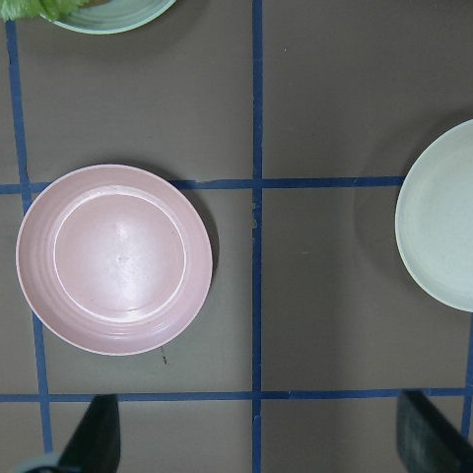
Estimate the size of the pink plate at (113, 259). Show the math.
Physical size ~ 20.6 cm
Edges: (16, 260), (212, 260)
Apparent size = 212 - 16 = 196 px
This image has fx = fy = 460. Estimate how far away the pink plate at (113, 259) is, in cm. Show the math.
Depth = focal length * physical size / apparent size = 460 * 20.6 / 196 = 48.3 cm
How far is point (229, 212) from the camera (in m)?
0.485
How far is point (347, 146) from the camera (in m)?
0.471
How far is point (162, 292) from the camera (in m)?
0.500
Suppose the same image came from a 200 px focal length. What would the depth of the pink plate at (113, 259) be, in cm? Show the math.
Depth = focal length * physical size / apparent size = 200 * 20.6 / 196 = 21.0 cm
